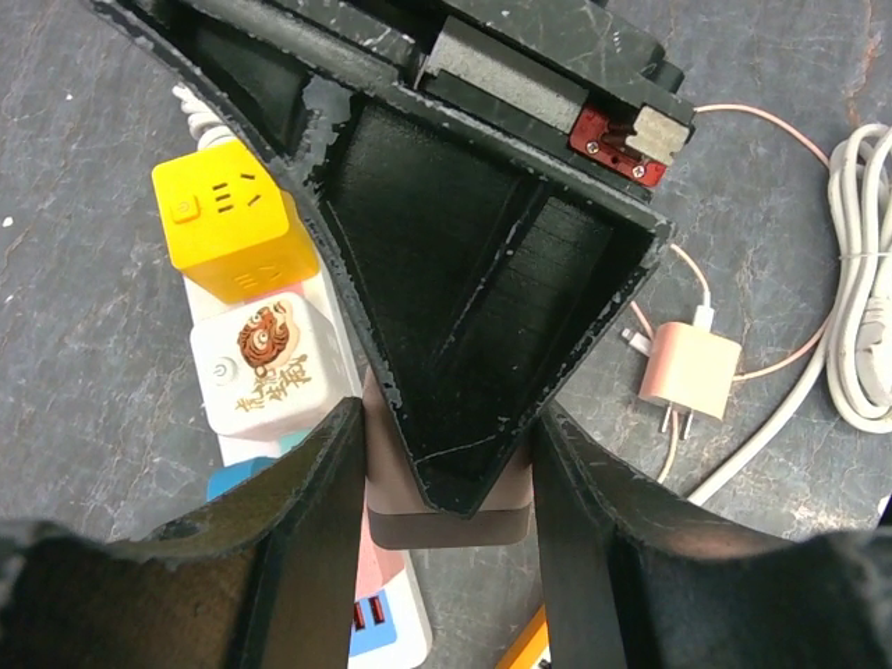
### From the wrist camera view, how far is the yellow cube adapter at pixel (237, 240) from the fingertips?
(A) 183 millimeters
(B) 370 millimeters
A

